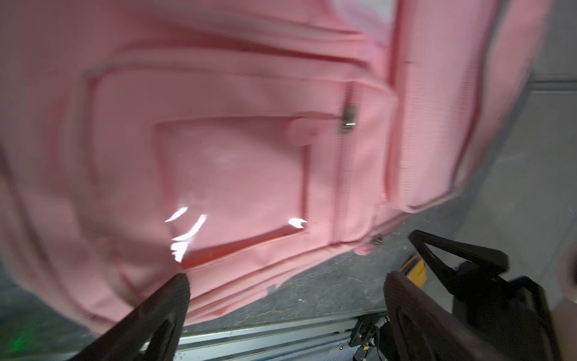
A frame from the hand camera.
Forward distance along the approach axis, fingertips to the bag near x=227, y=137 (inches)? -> Roughly 1.2 inches ahead of the tips.
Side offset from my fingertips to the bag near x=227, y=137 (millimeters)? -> My estimate is 28 millimeters to the left.
